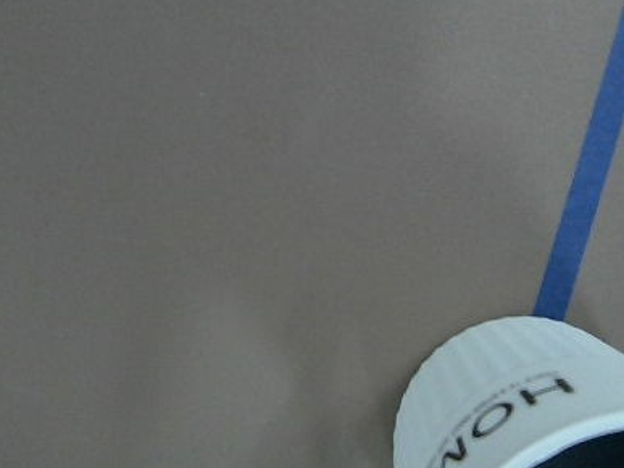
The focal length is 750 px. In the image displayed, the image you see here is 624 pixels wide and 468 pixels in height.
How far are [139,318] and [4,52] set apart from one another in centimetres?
8.4

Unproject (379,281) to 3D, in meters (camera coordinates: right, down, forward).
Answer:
(0.020, 0.014, 0.221)

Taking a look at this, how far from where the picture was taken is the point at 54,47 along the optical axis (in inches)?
8.32

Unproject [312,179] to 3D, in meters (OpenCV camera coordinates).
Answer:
(0.000, -0.016, 0.217)

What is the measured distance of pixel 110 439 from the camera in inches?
8.79

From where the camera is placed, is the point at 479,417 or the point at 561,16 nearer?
the point at 479,417

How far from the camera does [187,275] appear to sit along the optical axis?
21.9 cm

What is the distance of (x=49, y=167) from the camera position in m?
0.215

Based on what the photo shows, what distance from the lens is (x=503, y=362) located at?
18.1cm

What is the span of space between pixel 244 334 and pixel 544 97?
0.113 meters

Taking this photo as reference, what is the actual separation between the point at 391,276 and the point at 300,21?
0.259 ft

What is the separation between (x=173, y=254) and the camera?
21.8cm

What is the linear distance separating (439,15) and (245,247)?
0.088 m

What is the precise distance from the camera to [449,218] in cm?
21.9

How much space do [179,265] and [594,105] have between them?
0.430ft

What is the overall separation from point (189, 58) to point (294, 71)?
3.0cm

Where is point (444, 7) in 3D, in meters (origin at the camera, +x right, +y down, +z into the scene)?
(0.039, -0.066, 0.212)

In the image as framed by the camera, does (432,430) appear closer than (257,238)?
Yes

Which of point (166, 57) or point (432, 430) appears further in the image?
point (166, 57)

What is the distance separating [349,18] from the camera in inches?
8.35

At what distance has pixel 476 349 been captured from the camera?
19.9cm
